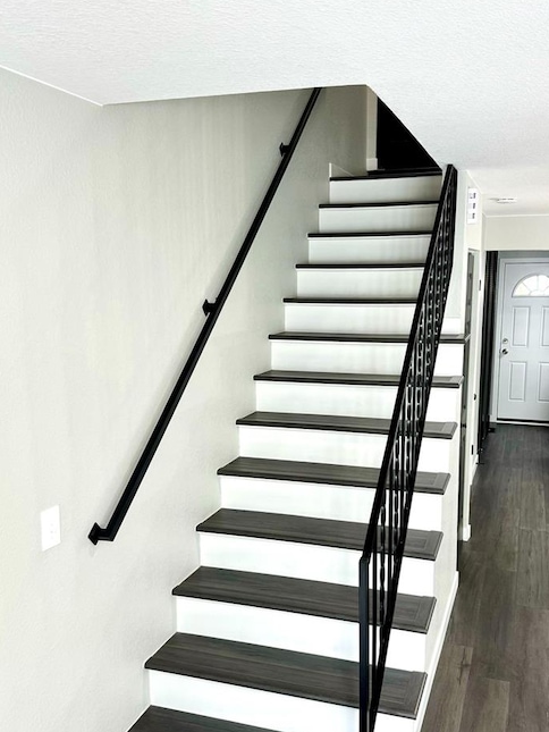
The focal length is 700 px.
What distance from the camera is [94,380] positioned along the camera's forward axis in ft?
7.58

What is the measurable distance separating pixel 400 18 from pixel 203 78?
621 mm

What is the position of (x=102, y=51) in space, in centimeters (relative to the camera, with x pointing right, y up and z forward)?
(-41, 75, 174)

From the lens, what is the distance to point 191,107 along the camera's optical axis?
2937 millimetres

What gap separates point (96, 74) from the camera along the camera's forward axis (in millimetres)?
1937

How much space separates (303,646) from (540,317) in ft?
22.5

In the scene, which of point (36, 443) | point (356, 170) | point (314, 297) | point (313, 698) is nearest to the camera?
point (36, 443)

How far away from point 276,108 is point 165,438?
82.4 inches

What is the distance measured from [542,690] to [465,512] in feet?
6.03

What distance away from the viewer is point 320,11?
1465 millimetres

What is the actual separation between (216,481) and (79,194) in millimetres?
1518

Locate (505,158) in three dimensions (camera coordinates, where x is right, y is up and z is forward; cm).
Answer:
(110, 99, 333)

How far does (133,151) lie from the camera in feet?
8.25

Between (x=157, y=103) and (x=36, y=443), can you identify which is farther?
(x=157, y=103)

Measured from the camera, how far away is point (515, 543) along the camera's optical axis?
4812mm

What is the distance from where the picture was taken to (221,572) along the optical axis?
303 centimetres

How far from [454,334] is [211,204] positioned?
1.62m

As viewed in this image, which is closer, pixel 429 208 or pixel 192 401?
pixel 192 401

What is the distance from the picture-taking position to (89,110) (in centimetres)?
226

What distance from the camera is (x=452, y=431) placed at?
3347 mm

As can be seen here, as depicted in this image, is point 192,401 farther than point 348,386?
No

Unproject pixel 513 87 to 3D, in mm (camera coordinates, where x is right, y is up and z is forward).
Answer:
(707, 820, 2078)

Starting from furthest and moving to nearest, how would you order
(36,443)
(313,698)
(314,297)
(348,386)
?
(314,297) > (348,386) > (313,698) > (36,443)
